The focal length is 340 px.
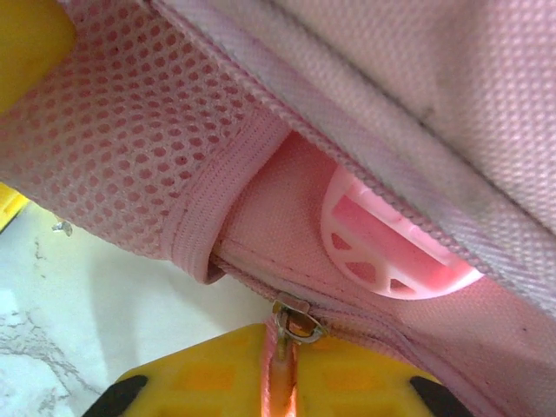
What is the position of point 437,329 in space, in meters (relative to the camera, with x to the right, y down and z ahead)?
(0.040, 0.029, 0.084)

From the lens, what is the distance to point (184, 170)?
0.074 m

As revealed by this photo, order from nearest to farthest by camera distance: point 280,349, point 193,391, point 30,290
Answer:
point 193,391 < point 280,349 < point 30,290

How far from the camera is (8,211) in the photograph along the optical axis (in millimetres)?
100

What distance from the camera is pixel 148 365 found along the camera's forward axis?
2.72 inches

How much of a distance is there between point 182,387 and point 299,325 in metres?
0.033

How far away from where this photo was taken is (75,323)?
0.378ft

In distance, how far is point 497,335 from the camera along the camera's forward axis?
82mm

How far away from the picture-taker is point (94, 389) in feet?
0.375

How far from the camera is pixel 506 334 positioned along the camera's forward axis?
8.1cm

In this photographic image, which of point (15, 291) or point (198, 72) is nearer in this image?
point (198, 72)

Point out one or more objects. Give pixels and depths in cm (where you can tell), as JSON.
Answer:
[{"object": "pink plastic buckle", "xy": [382, 252]}, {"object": "metal slider", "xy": [295, 320], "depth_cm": 8.6}]

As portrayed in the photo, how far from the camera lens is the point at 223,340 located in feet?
0.264

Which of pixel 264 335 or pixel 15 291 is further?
pixel 15 291

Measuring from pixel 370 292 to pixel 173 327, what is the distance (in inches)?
2.43

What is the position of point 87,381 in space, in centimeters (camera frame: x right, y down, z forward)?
(-6.5, 5.8, 11.5)

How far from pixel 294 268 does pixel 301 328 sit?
0.016m
